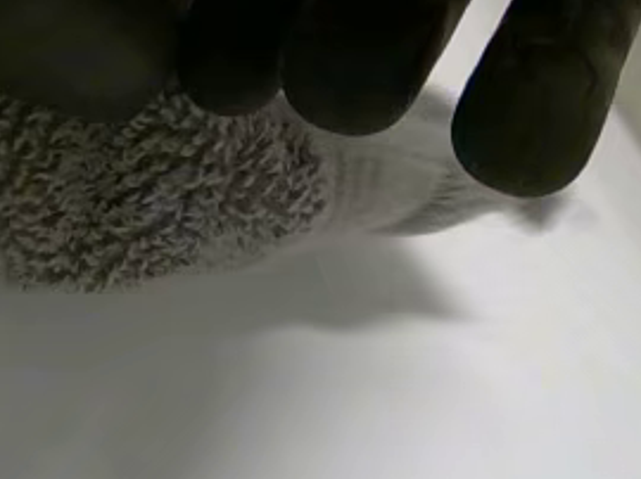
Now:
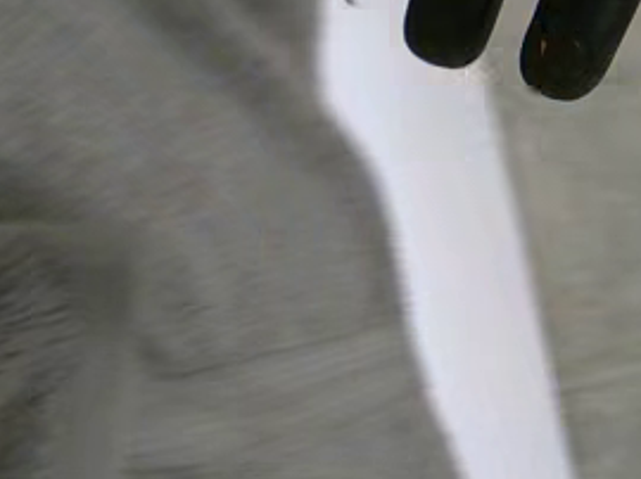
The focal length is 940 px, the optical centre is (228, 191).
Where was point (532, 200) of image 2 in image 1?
out of view
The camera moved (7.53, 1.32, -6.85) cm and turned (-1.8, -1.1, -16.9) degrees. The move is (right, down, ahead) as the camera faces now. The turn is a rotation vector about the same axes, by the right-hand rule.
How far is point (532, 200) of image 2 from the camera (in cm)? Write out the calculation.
Same point in image 1: out of view, so can't triangulate
Estimated depth ≈ 68.9 cm
